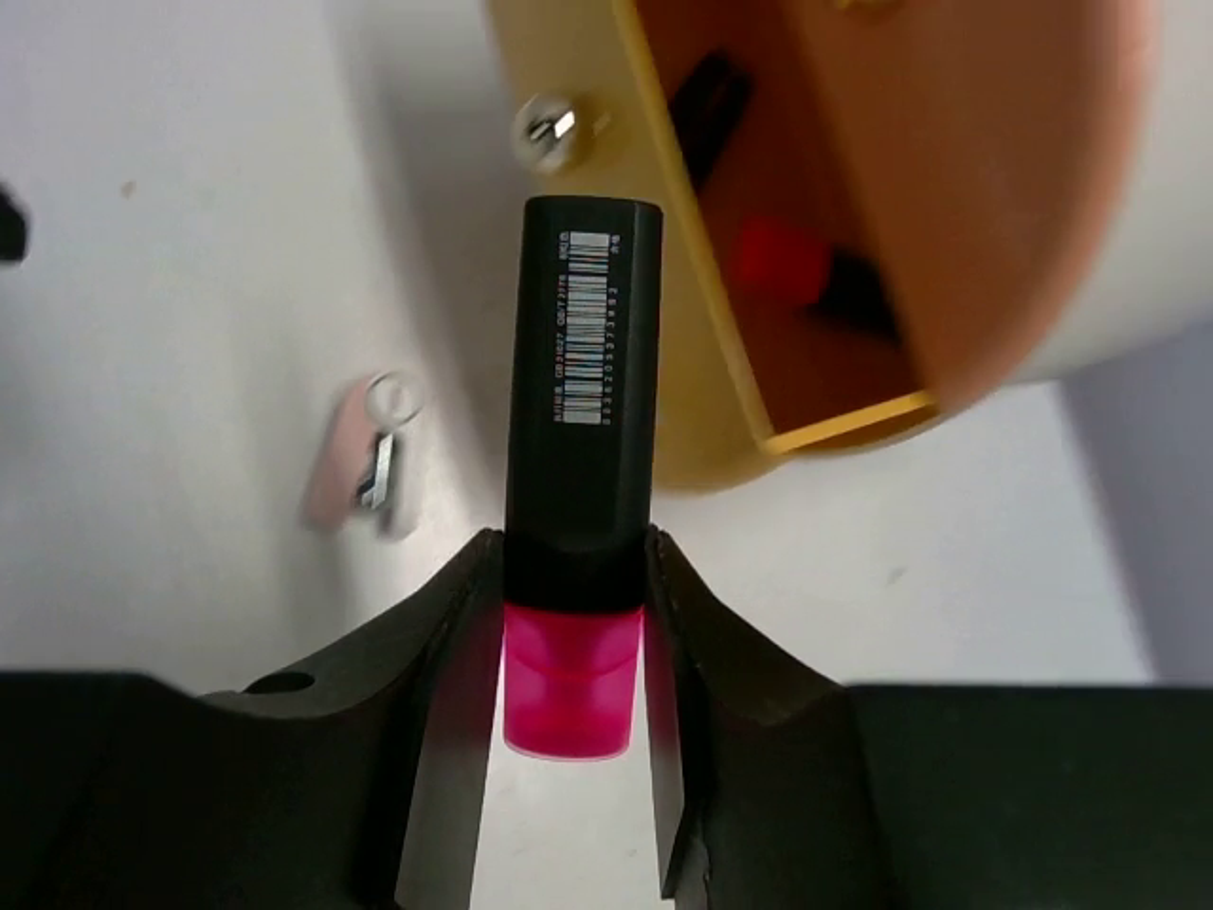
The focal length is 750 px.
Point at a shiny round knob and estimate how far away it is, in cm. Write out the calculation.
Location: (550, 127)
Edges: (512, 134), (582, 134)
Span in pixels = 582 - 512 = 70 px
Physical span ≈ 2.1 cm
Distance from the camera = focal length × physical span / span in pixels = 750 × 2.1 / 70 = 22.5 cm
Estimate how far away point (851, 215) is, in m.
0.278
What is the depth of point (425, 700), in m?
0.068
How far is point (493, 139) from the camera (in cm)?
35.9
